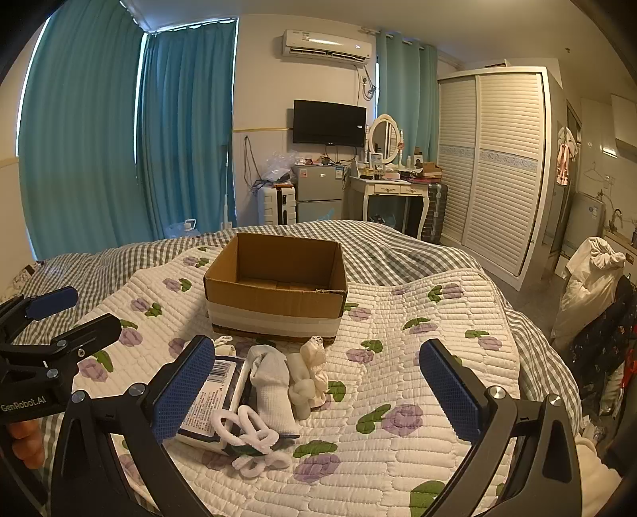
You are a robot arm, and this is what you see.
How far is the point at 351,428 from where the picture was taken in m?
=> about 0.23 m
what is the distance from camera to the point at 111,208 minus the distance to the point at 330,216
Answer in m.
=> about -0.91 m
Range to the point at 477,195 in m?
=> about 2.04 m
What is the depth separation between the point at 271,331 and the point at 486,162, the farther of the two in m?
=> about 1.45 m
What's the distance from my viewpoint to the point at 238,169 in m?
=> about 2.07 m
